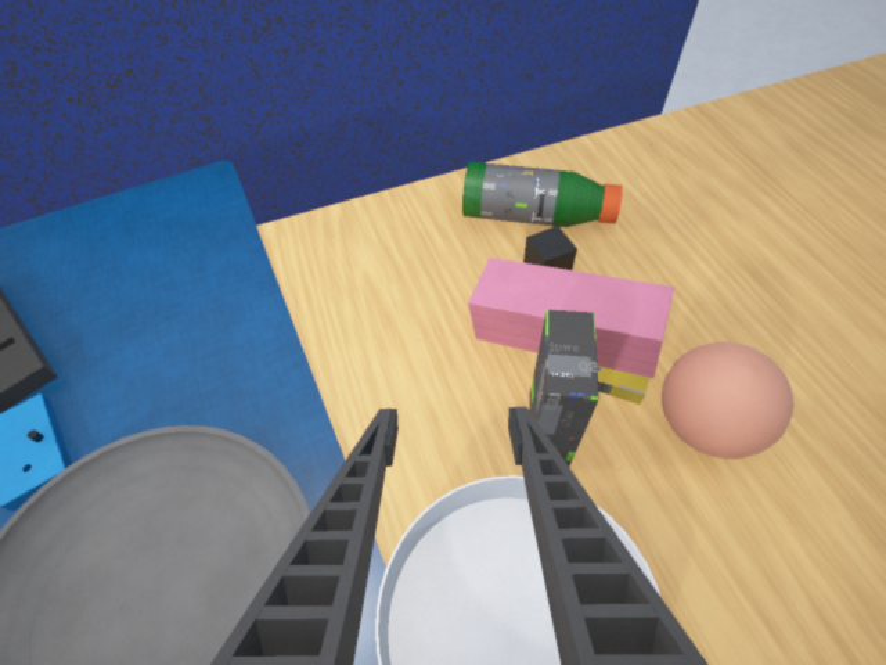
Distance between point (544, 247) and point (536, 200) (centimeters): 4
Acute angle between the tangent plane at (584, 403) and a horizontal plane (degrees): 88
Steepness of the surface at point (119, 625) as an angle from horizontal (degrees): 0
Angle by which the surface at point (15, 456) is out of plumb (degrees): 90
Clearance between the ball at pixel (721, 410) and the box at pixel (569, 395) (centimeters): 5
